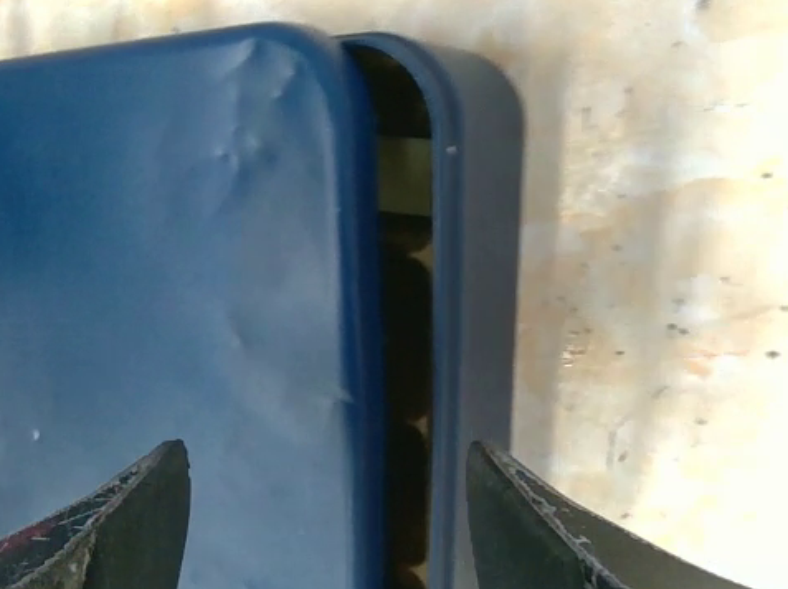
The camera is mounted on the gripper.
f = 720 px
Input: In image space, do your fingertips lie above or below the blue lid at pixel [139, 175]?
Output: Below.
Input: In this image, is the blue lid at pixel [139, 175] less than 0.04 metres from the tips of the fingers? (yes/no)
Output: No.
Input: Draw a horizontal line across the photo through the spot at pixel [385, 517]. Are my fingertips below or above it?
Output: Above.
